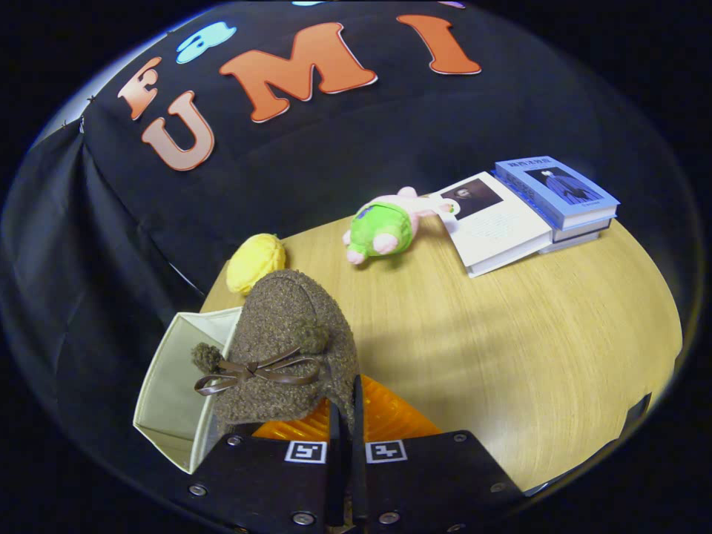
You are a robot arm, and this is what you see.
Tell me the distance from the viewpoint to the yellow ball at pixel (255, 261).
51.3 cm
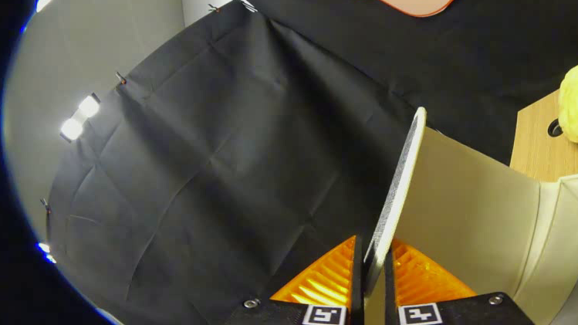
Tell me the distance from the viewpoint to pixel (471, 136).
82.7 cm
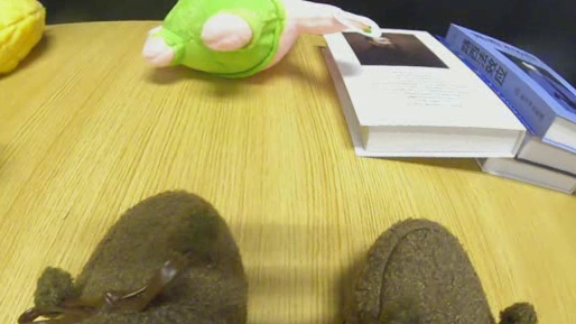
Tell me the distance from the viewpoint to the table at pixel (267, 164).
29.6 cm
